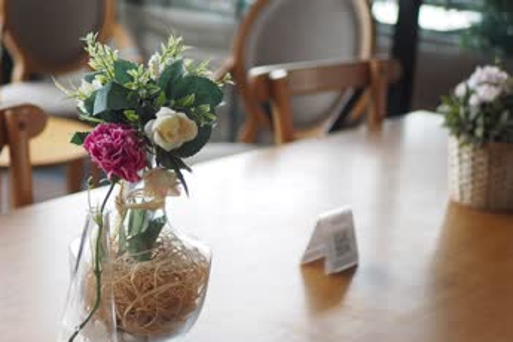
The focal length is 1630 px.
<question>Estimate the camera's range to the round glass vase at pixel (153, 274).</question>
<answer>About 5 feet from the camera.</answer>
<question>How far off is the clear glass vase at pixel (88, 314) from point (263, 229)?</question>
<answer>I'd say 2 feet.</answer>
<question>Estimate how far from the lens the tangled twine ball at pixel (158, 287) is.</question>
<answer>Around 5 feet.</answer>
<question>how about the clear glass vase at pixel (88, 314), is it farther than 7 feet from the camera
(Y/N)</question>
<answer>N.</answer>
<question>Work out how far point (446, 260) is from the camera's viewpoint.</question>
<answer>Around 7 feet.</answer>
